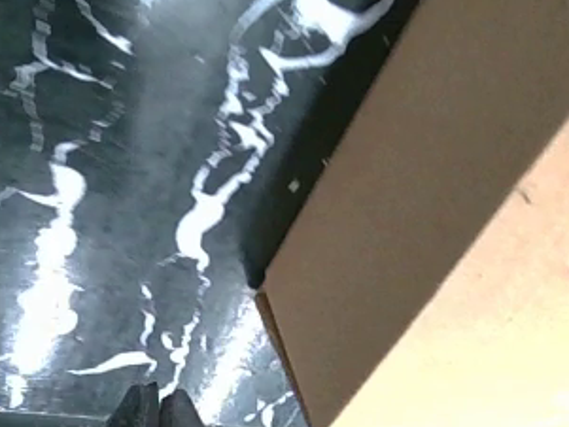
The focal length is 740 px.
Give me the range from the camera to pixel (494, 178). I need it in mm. 128
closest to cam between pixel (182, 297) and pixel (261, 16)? pixel (261, 16)
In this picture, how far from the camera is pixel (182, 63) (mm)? 150
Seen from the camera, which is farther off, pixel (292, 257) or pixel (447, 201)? pixel (292, 257)
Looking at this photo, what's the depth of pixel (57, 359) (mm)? 191
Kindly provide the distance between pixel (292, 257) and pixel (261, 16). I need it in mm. 59
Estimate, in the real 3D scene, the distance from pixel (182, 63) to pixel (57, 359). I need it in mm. 90
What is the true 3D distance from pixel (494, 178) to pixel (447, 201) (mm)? 11
